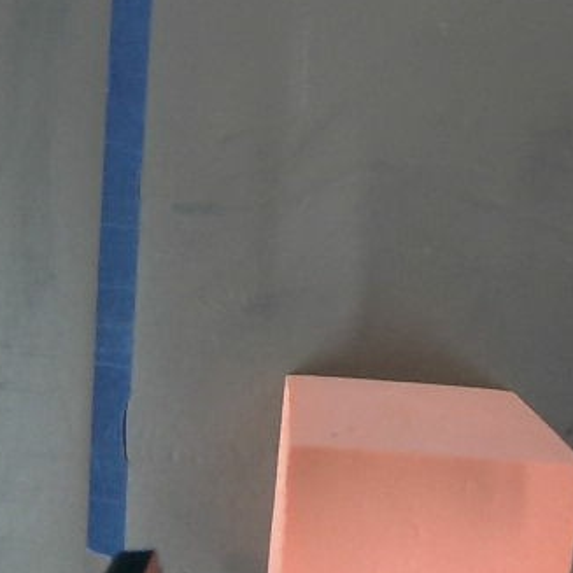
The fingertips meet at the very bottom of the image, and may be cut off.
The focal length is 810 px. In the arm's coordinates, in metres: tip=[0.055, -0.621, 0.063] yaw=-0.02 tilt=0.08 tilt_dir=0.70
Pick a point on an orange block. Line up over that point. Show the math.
Orange block: pixel (426, 519)
Spot straight below the gripper: (400, 560)
Error right in the picture ≈ 0.006 m
Error up in the picture ≈ 0.008 m
Picture right, in the arm's axes = (cos(yaw), sin(yaw)) = (cos(-0.02), sin(-0.02)) = (1.000, -0.020)
Picture up, in the arm's axes = (-sin(yaw), cos(yaw)) = (0.020, 1.000)
Move = error right · picture right + error up · picture up = 0.006 · (1.000, -0.020) + 0.008 · (0.020, 1.000) = (0.006, 0.008) m
Goal = tip + move = (0.055, -0.621) + (0.006, 0.008) = (0.061, -0.613) m
Length of the move = √(0.006² + 0.008²) = 0.010 m
Lined up to begin with (within 0.02 m)? 0.010 < 0.02, so yes
